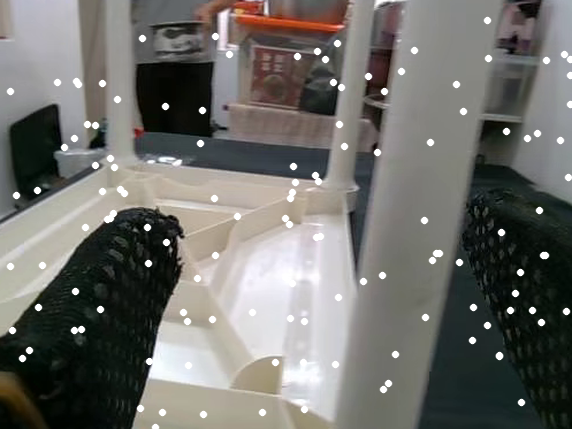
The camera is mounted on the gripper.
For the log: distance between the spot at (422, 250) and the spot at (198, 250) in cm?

31.9 cm

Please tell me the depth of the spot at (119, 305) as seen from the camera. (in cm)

7.2 cm

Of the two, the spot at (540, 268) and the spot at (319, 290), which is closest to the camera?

The spot at (540, 268)

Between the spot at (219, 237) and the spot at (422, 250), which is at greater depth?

The spot at (219, 237)

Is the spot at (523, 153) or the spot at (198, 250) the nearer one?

The spot at (198, 250)

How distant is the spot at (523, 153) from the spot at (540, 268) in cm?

107.0 cm

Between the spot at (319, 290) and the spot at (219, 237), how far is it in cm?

12.3 cm

